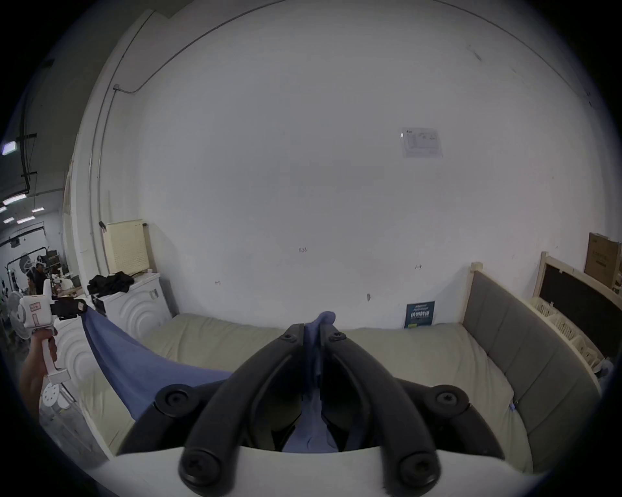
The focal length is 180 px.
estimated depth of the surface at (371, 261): 92 centimetres
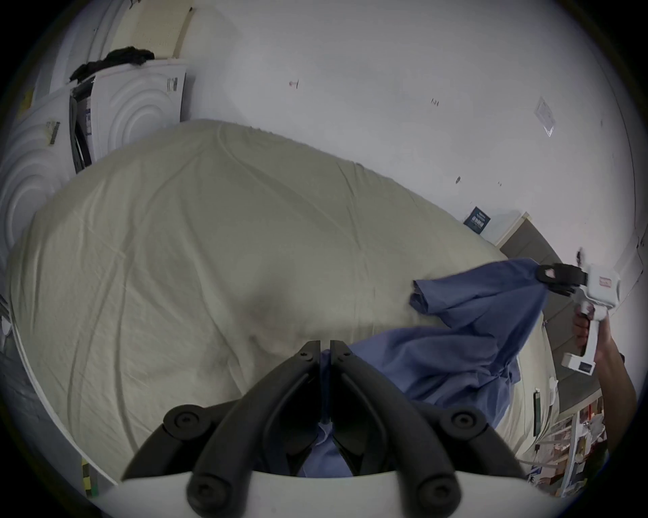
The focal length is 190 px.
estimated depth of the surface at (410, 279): 36 centimetres
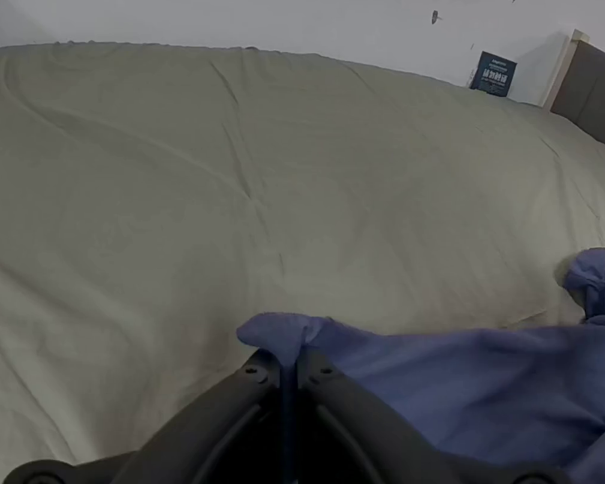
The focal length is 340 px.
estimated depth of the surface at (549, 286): 35 centimetres
